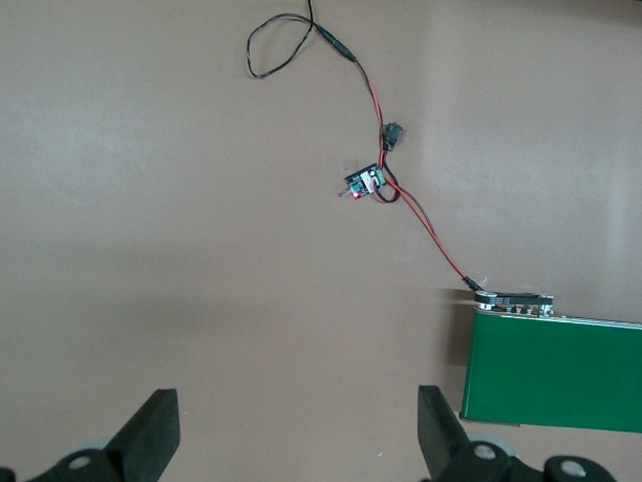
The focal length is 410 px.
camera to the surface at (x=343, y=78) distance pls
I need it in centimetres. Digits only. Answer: 57.2
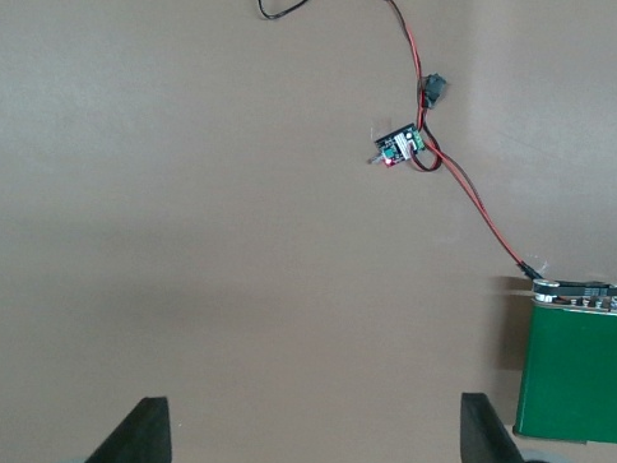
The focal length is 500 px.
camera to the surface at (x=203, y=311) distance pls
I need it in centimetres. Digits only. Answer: 61.4
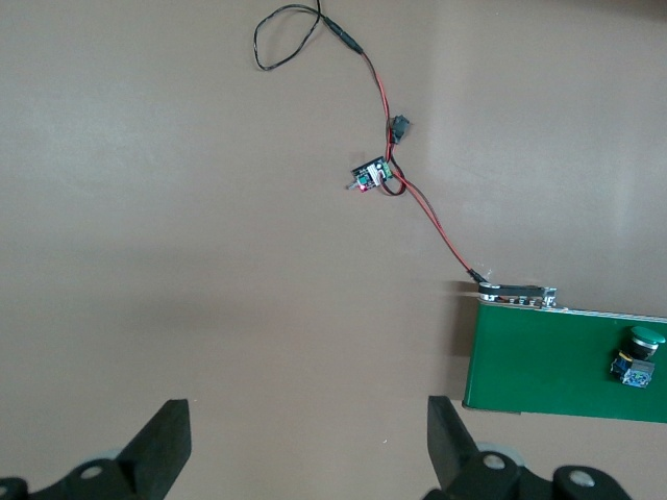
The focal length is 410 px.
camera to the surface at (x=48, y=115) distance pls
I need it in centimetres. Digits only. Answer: 56.3
